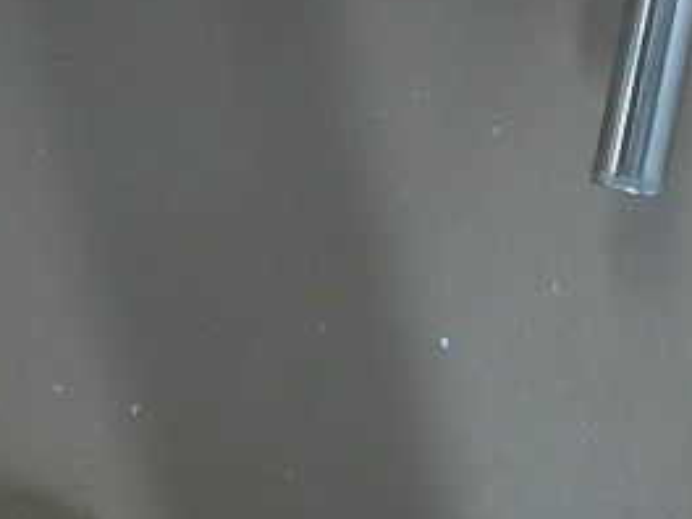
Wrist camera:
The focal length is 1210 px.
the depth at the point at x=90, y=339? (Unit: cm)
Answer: Roughly 38.8 centimeters
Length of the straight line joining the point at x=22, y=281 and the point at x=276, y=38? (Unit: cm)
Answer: Roughly 11.0 centimeters
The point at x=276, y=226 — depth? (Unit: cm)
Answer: Roughly 37.1 centimeters
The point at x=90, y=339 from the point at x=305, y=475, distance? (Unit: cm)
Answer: Roughly 7.9 centimeters
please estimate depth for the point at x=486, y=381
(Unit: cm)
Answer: Roughly 37.1 centimeters
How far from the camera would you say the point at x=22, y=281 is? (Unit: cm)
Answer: Roughly 38.8 centimeters
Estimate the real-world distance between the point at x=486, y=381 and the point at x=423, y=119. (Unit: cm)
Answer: Roughly 8.2 centimeters
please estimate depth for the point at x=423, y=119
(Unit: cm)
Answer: Roughly 35.7 centimeters
